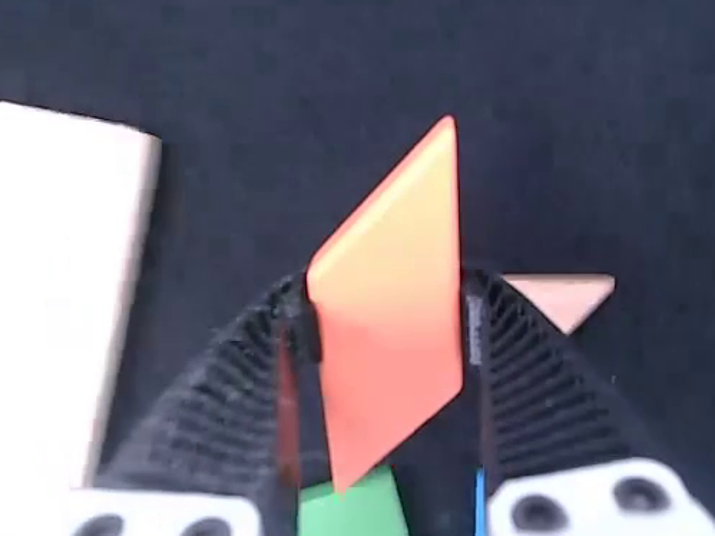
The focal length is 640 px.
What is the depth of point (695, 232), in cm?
17.8
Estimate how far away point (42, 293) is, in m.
0.15
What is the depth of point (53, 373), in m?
0.15
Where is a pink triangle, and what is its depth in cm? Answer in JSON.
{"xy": [558, 295], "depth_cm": 16.8}
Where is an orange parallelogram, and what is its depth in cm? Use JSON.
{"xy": [396, 228], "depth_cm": 12.2}
